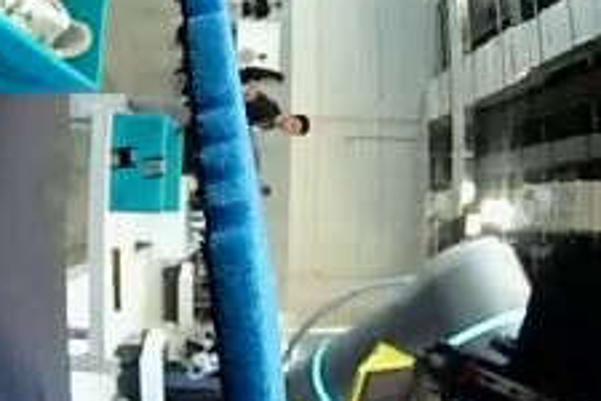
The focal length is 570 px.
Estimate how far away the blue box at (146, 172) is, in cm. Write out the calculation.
Actual size ~ 28.2 cm
Edges: (146, 113), (146, 212)
Size in the image = 212 - 113 = 99 px
Distance from the camera = focal length * actual size / size in the image = 570 * 28.2 / 99 = 162.4 cm
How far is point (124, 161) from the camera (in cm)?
156.3
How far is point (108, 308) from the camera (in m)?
1.52
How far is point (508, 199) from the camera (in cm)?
781.4
